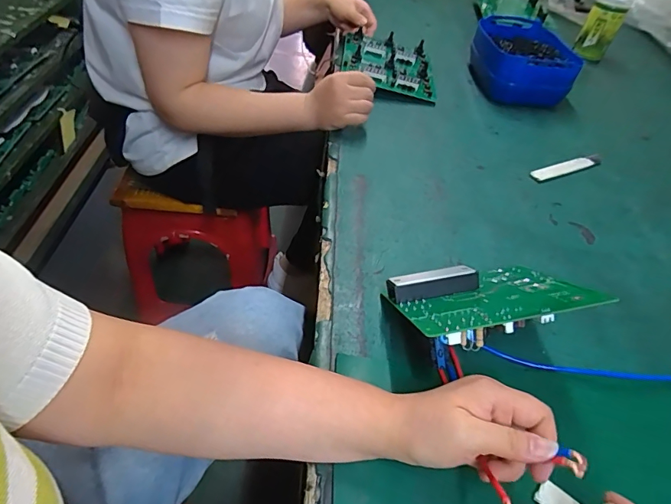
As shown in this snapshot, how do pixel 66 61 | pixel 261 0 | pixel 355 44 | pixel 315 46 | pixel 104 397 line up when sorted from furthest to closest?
pixel 315 46 > pixel 66 61 > pixel 355 44 > pixel 261 0 > pixel 104 397

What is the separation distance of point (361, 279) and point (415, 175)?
21.6 centimetres

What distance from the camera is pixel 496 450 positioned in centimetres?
29.0

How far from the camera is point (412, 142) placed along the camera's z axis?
0.67 metres

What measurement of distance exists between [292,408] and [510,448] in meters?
0.15

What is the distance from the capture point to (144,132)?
0.74 m

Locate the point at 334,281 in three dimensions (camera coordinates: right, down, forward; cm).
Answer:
(-0.1, 3.1, 46.0)

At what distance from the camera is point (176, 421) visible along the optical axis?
0.30 m

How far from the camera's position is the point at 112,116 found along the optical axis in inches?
56.44

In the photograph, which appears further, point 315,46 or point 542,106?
point 315,46

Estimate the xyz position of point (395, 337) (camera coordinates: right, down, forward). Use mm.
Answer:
(58, 83, 425)

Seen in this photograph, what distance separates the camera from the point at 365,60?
804 mm

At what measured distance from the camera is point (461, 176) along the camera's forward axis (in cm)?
62.6

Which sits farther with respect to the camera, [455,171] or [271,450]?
[455,171]

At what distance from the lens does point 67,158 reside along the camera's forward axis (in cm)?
138.3

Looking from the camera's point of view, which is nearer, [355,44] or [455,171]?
[455,171]

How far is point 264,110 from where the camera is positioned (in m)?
0.65

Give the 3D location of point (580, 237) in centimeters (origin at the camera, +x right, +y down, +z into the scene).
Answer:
(31.0, -1.8, 56.4)

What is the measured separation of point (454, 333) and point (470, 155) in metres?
0.41

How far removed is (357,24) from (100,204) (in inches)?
43.11

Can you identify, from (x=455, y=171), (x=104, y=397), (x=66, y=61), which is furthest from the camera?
(x=66, y=61)

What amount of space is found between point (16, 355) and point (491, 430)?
0.964ft

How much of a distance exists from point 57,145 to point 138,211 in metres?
0.53
